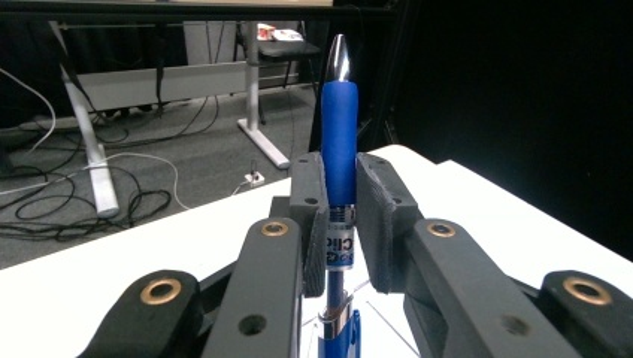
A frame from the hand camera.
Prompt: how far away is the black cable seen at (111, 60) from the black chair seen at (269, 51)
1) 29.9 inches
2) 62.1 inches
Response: 1

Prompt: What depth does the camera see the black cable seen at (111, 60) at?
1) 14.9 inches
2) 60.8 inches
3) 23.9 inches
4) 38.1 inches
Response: 2

